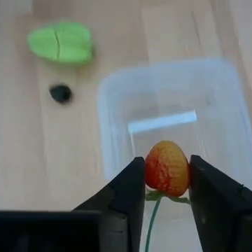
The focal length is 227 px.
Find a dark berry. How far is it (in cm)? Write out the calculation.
Pixel: (60, 94)
Endpoints: (57, 84), (65, 103)
Apparent size = sqrt((65 - 57)^2 + (103 - 84)^2) = 21 px
Real size ≈ 2.3 cm
Depth = focal length * real size / apparent size = 227 * 2.3 / 21 = 24.9 cm
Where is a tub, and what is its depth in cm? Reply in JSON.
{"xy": [232, 105], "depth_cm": 26.6}
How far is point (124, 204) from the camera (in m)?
0.062
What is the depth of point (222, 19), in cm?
28.2
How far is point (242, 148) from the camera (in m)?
0.258
